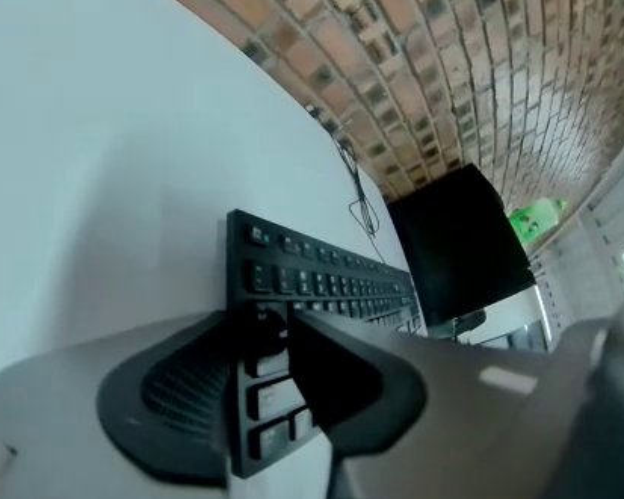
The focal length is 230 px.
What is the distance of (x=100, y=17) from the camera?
0.068 metres

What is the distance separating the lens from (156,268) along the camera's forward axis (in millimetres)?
92

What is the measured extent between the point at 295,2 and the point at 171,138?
30.1cm

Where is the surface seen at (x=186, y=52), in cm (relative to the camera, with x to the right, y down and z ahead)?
(-11.7, -19.8, 15.0)

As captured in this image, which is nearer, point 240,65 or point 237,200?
point 237,200

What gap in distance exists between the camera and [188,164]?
12.4 cm

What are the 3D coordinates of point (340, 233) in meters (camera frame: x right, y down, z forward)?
(0.037, -0.020, 0.301)

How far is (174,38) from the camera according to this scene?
138 millimetres

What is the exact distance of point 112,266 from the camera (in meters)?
0.074

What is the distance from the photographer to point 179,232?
108 millimetres

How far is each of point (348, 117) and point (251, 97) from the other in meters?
0.272

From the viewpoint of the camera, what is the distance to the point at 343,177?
41.4 cm

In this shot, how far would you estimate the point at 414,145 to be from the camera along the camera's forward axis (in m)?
0.563

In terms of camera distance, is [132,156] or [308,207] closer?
[132,156]

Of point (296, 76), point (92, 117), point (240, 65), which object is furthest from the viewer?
point (296, 76)

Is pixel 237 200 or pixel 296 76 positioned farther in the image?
pixel 296 76

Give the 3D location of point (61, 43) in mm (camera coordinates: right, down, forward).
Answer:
(-149, -123, 46)

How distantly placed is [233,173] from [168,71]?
108mm

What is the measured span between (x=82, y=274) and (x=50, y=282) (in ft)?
0.043

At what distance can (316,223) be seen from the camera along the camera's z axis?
0.831ft

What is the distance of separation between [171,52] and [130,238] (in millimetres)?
190

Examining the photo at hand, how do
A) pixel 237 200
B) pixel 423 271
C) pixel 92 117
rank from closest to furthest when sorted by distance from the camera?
pixel 92 117
pixel 237 200
pixel 423 271

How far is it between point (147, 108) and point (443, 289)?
76.0 centimetres
